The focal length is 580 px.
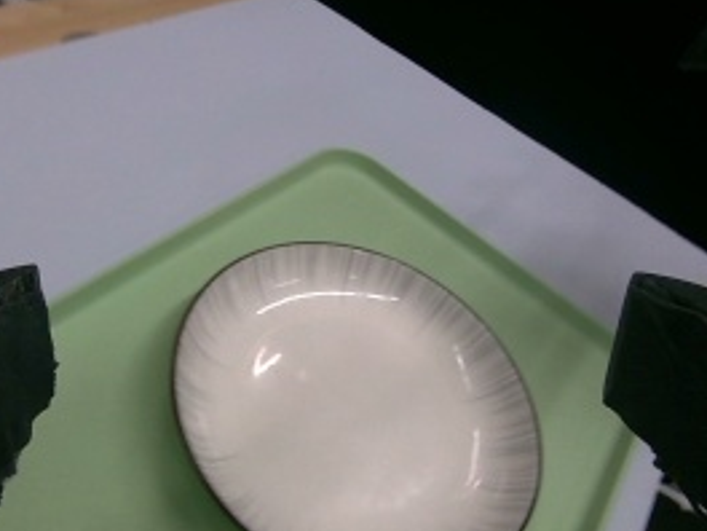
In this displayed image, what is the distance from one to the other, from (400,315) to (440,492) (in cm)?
10.1

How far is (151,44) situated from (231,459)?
36.2cm

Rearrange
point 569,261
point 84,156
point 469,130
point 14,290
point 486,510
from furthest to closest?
point 469,130
point 569,261
point 84,156
point 486,510
point 14,290

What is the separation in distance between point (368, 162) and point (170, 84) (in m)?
0.165

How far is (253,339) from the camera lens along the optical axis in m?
0.300

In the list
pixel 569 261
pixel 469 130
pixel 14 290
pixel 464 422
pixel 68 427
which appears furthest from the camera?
pixel 469 130

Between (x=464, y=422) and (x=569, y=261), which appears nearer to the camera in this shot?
(x=464, y=422)

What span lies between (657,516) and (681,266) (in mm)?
246

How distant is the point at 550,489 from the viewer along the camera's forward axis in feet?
1.040

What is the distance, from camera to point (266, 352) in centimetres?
30.2

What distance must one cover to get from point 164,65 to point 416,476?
36.0 cm

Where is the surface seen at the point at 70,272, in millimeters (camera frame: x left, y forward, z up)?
(153, 296, -4)

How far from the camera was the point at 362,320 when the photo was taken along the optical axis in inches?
13.30

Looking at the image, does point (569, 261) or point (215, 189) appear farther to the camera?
point (569, 261)

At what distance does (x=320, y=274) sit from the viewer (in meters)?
0.335

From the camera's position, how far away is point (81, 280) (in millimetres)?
295

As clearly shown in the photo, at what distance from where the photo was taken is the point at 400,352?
0.337 meters

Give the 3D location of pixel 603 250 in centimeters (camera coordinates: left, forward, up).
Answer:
(-19.5, 48.9, 1.1)

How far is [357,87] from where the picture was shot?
53.0 centimetres

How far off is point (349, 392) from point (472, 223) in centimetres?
19.7

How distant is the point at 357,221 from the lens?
0.407 metres

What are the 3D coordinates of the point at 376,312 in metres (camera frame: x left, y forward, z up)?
(-0.012, 0.342, -0.027)

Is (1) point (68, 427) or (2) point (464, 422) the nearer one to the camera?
(1) point (68, 427)
